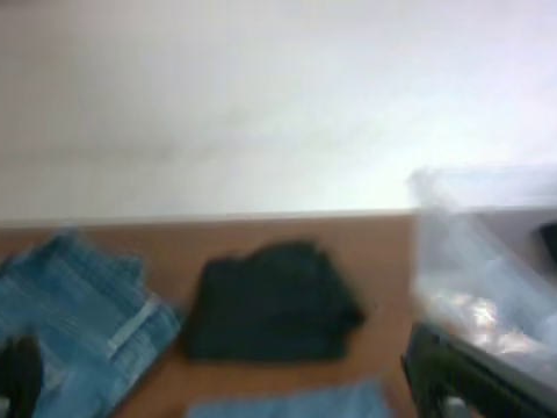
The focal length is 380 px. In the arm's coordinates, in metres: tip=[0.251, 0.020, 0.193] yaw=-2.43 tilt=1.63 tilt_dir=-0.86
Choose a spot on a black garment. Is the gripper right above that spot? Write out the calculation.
Black garment: pixel (274, 303)
Spot straight below the gripper: below the picture
Error right in the picture ≈ 0.037 m
Error up in the picture ≈ 0.262 m
Picture right, in the arm's axes = (cos(yaw), sin(yaw)) = (cos(-2.43), sin(-2.43)) = (-0.757, -0.653)
Picture up, in the arm's axes = (-sin(yaw), cos(yaw)) = (0.653, -0.757)
Move = error right * picture right + error up * picture up = 0.037 * (-0.757, -0.653) + 0.262 * (0.653, -0.757) = (0.143, -0.222) m
New position = tip + move = (0.251, 0.020) + (0.143, -0.222) = (0.394, -0.202) m
Distance to move = sqrt(0.143^2 + (-0.222)^2) = 0.264 m
Lined up (within 0.02 m)? 0.264 >= 0.02, so no
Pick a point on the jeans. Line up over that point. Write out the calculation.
Jeans: pixel (41, 319)
Spot straight below the gripper: below the picture
Error right in the picture ≈ -0.194 m
Error up in the picture ≈ 0.220 m
Picture right, in the arm's axes = (cos(yaw), sin(yaw)) = (cos(-2.43), sin(-2.43)) = (-0.757, -0.653)
Picture up, in the arm's axes = (-sin(yaw), cos(yaw)) = (0.653, -0.757)
Move = error right * picture right + error up * picture up = -0.194 * (-0.757, -0.653) + 0.220 * (0.653, -0.757) = (0.291, -0.040) m
New position = tip + move = (0.251, 0.020) + (0.291, -0.040) = (0.542, -0.020) m
Distance to move = sqrt(0.291^2 + (-0.040)^2) = 0.294 m
Lined up to begin with (within 0.02 m)? 0.294 >= 0.02, so no
